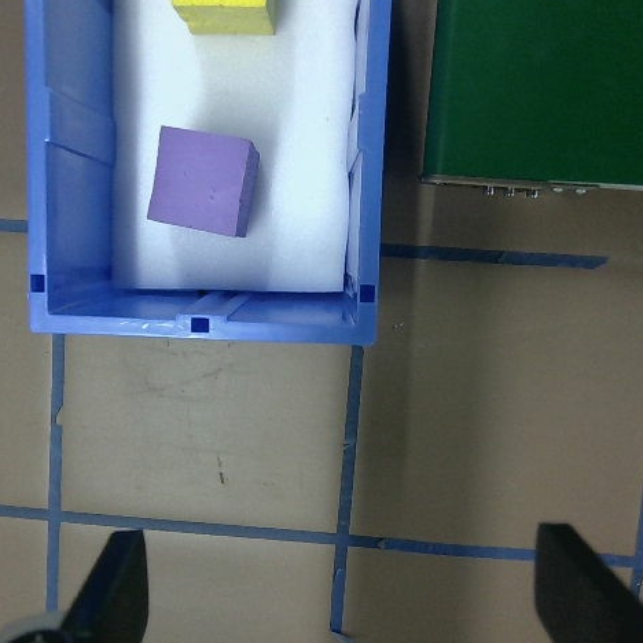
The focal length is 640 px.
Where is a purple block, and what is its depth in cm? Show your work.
Pixel: (204, 183)
Edge pixels: (196, 230), (212, 133)
Apparent span = √((212 − 196)² + (230 − 133)²) = 98 px
Physical span ≈ 6.0 cm
Distance = focal length × physical span ÷ apparent span = 640 × 6.0 ÷ 98 = 39.2 cm
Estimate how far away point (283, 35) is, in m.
0.442
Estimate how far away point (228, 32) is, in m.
0.439
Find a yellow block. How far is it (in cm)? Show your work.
Pixel: (224, 6)
Edge pixels: (175, 9), (272, 9)
Apparent span = 272 − 175 = 97 px
Physical span ≈ 6.0 cm
Distance = focal length × physical span ÷ apparent span = 640 × 6.0 ÷ 97 = 39.6 cm
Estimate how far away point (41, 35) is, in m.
0.350
